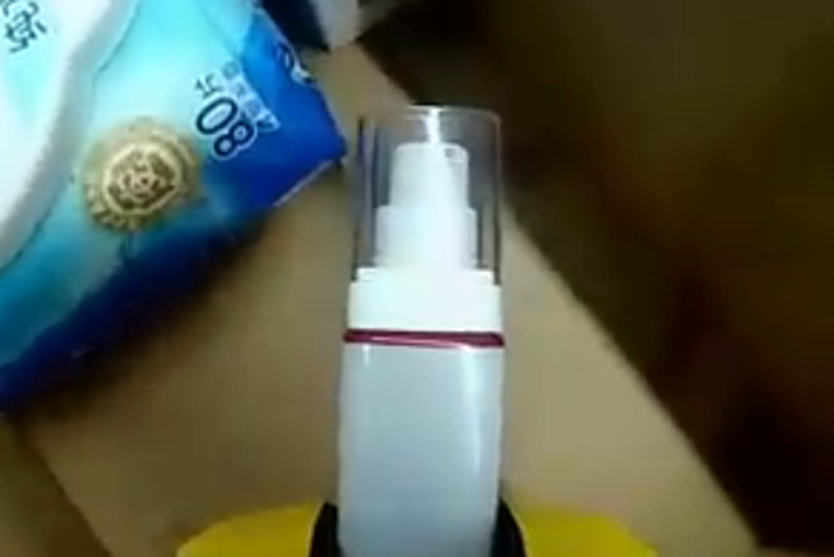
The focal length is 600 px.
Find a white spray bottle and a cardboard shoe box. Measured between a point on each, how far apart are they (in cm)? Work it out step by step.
White spray bottle: at (424, 309), depth ≈ 10.2 cm
Cardboard shoe box: at (818, 352), depth ≈ 8.4 cm
Offset across the image ≈ 6.8 cm
Depth offset = 10.2 - 8.4 = 1.8 cm
Distance = sqrt(offset across the image^2 + depth offset^2) = sqrt(6.8^2 + 1.8^2) = 7.0 cm
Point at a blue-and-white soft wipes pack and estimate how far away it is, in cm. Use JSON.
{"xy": [75, 109], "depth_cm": 7.7}
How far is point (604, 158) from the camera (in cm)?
11.4
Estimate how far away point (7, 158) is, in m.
0.073
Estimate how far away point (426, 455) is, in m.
0.098
